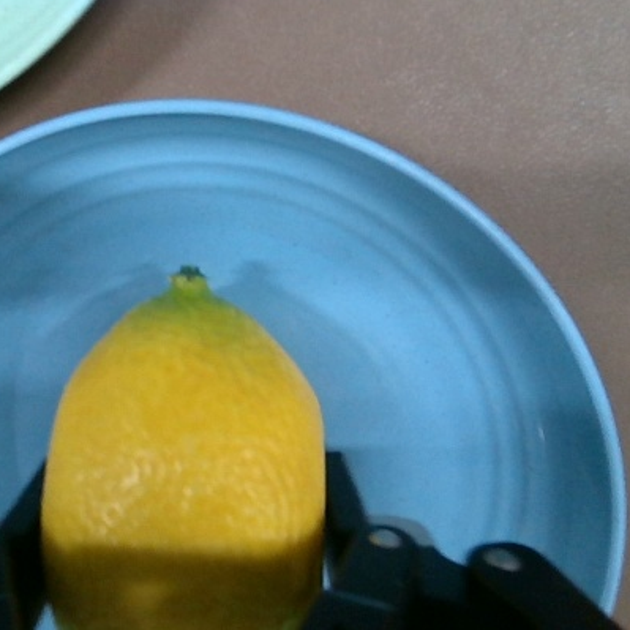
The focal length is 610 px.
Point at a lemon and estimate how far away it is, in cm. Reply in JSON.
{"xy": [185, 483], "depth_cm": 10.3}
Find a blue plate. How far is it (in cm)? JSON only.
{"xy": [447, 362], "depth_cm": 14.4}
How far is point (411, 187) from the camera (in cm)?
13.6
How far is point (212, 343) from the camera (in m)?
0.118
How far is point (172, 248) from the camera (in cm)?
15.0
